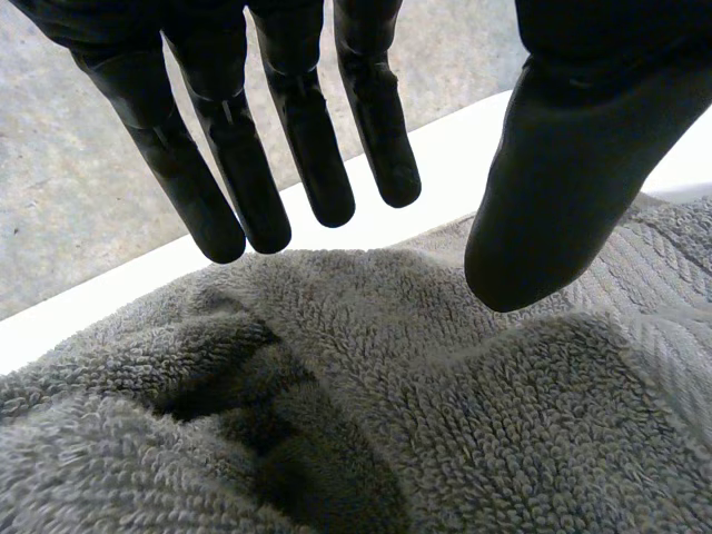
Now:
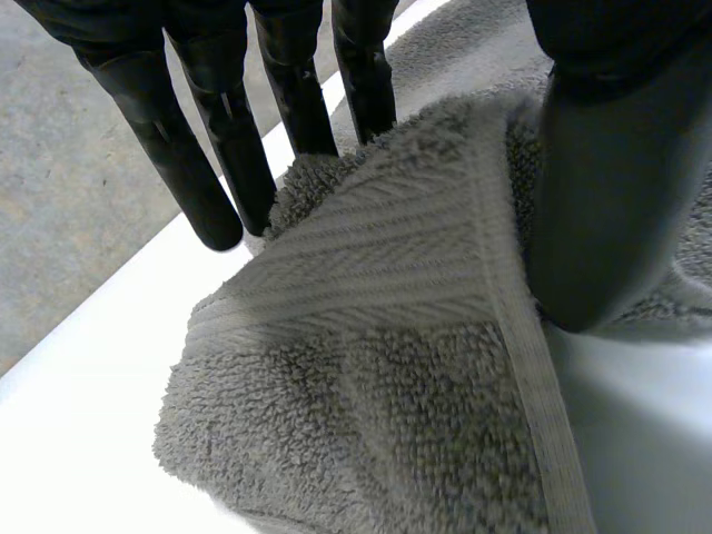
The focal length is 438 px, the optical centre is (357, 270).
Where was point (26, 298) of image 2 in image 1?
out of view
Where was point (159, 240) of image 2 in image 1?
[49, 307]
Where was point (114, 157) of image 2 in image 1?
[36, 208]
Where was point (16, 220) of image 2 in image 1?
out of view
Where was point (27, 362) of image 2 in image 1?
out of view
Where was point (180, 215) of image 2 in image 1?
[87, 283]
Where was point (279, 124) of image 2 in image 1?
hidden
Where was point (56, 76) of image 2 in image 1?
[0, 118]
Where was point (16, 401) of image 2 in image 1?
out of view
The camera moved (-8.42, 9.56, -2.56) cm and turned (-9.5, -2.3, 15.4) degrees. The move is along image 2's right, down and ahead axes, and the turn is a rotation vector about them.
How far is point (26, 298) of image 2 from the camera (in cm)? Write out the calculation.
In image 1: out of view, so can't triangulate
Estimated depth ≈ 60.0 cm
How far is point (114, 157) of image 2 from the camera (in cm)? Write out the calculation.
In image 1: (36, 208)
Lens distortion: small
Corrected for the turn = (36, 208) rotated by (9.5, 2.3, -15.4) degrees = (41, 221)
Shift in x = 41 − 114 = -73 px
Pixels from centre = 41 − 357 = -316 px
Depth = (focal length × move right − pixels from centre × move ahead) / shift = (438 × (-8.42) − (-316) × (-2.56)) / (-73) = (-3687.96 − 808.96) / (-73) = -4496.92 / (-73) = 61.6 cm
